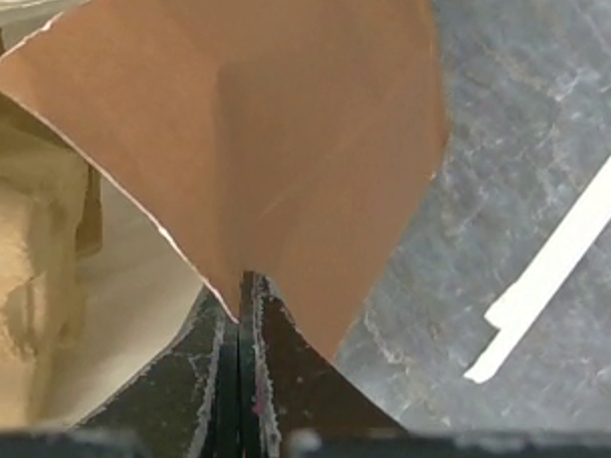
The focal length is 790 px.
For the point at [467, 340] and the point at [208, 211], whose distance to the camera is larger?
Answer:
point at [467, 340]
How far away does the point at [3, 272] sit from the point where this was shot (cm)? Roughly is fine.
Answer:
18
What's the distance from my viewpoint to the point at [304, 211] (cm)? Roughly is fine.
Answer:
18
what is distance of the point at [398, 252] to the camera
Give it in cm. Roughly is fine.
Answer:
47
